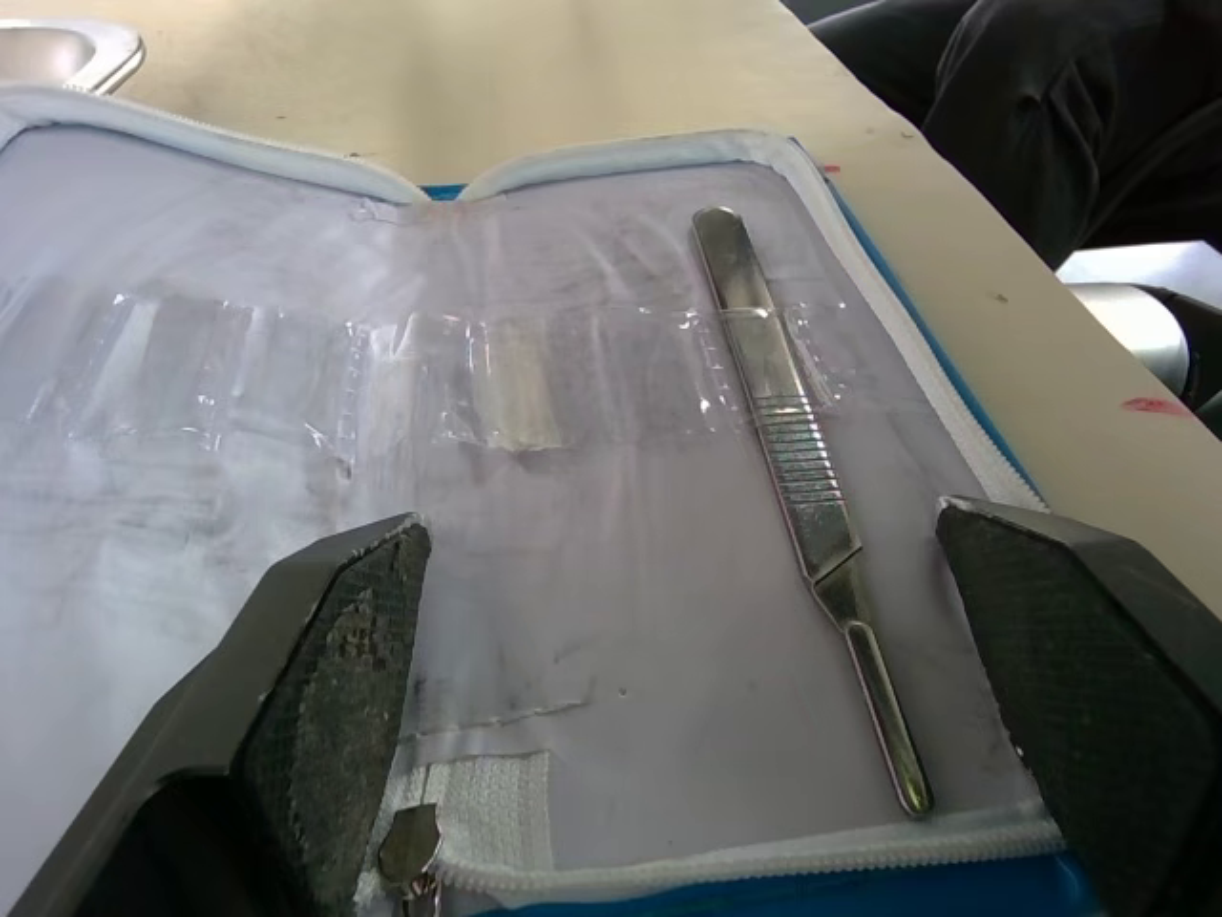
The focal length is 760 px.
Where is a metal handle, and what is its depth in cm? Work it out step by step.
Pixel: (892, 734)
Opposite edges: (853, 621), (921, 814)
Size in the image = √((921 − 853)² + (814 − 621)²) = 205 px
Physical size ≈ 2.3 cm
Distance from the camera = focal length × physical size / size in the image = 760 × 2.3 / 205 = 8.5 cm
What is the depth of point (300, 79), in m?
0.27
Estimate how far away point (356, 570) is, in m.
0.08
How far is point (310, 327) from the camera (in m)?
0.13
